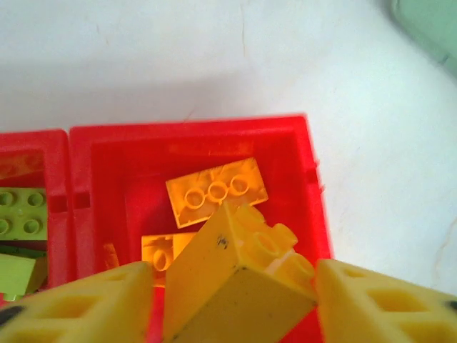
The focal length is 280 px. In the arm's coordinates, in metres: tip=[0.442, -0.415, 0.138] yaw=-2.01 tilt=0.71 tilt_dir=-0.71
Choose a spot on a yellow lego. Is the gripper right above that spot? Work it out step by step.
Yellow lego: pixel (228, 279)
Where the gripper would land: (233, 275)
Error right in the image ~ -0.005 m
Error up in the image ~ 0.001 m
Image right, in the arm's axes = (cos(yaw), sin(yaw)) = (cos(-2.01), sin(-2.01)) = (-0.425, -0.905)
Image up, in the arm's axes = (-sin(yaw), cos(yaw)) = (0.905, -0.425)
Move = error right * image right + error up * image up = -0.005 * (-0.425, -0.905) + 0.001 * (0.905, -0.425) = (0.003, 0.004) m
Goal = tip + move = (0.442, -0.415) + (0.003, 0.004) = (0.445, -0.411) m
Distance to move = sqrt(0.003**2 + 0.004**2) = 0.005 m
Lined up (within 0.02 m)? 0.005 < 0.02, so yes
